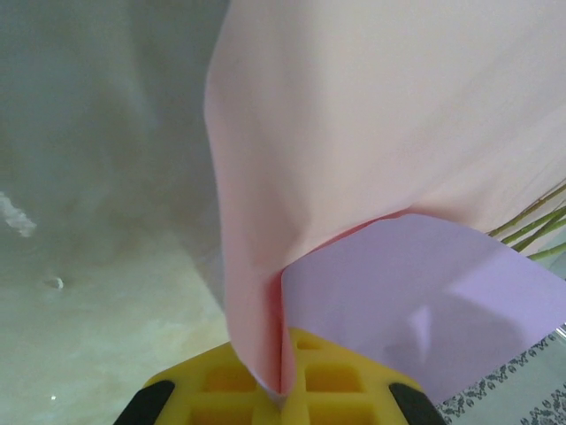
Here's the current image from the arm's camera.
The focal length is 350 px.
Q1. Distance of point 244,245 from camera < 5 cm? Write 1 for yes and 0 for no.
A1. 0

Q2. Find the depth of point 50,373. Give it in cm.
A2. 10.7

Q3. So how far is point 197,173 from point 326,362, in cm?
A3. 5.2

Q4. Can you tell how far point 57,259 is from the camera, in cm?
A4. 8.0

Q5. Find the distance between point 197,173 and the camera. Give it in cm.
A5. 8.5

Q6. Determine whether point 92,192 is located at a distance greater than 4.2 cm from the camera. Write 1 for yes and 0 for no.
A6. 1

